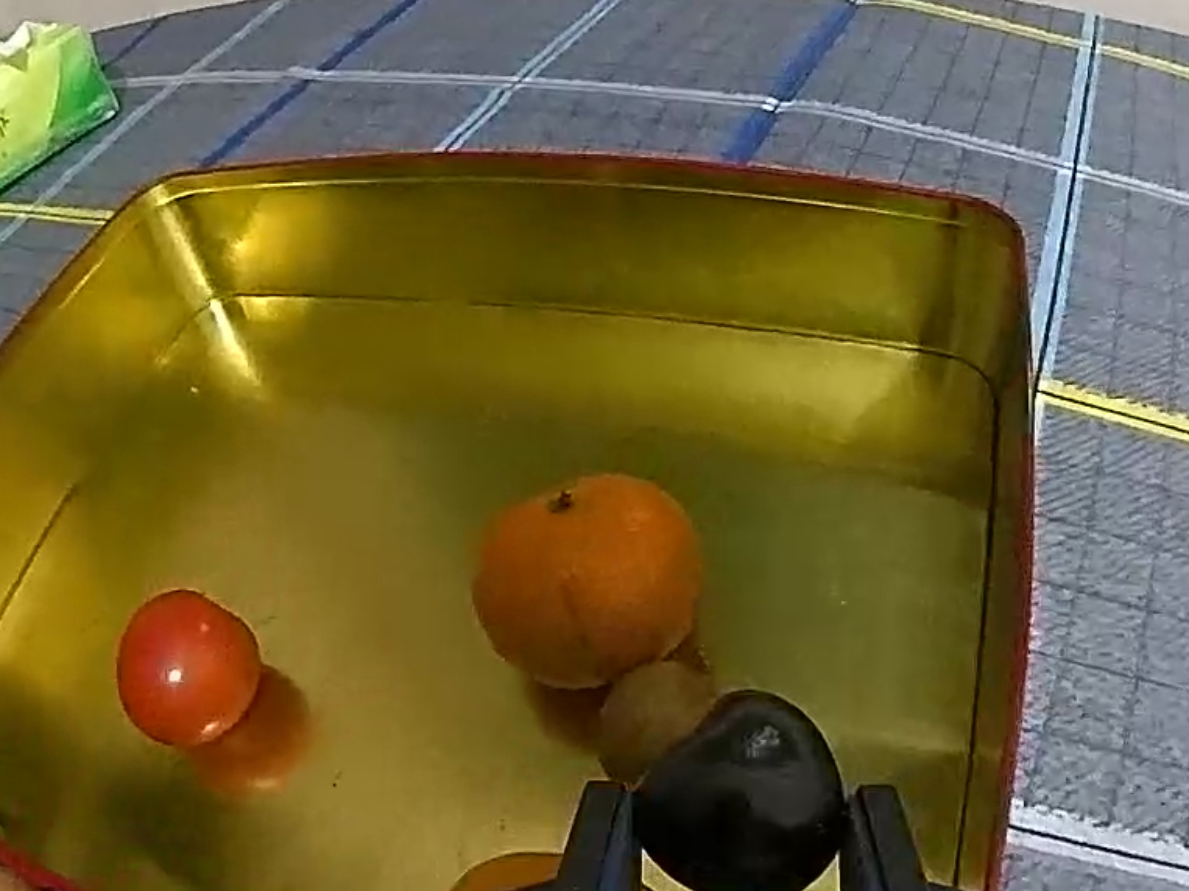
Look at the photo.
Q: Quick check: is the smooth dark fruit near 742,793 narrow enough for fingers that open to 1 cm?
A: No.
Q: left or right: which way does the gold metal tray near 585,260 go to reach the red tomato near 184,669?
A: left
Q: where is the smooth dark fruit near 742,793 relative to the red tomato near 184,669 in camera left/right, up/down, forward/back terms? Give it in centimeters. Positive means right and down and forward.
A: (+10.6, +0.8, -4.9)
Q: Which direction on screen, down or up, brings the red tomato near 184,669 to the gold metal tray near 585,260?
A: up
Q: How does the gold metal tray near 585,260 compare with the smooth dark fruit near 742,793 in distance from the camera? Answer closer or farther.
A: farther
